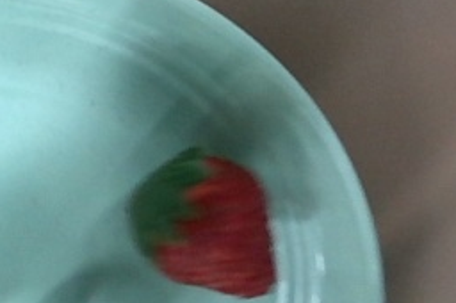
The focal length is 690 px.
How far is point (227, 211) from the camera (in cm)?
15.9
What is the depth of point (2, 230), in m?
0.171
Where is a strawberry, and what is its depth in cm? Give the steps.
Pixel: (200, 211)
Opposite edges: (191, 148), (208, 288)
Size in pixels = √((208 - 191)² + (288 - 148)²) = 141 px
Actual size ≈ 3.3 cm
Depth = focal length × actual size / size in pixels = 690 × 3.3 / 141 = 16.1 cm
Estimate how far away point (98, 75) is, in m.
0.166
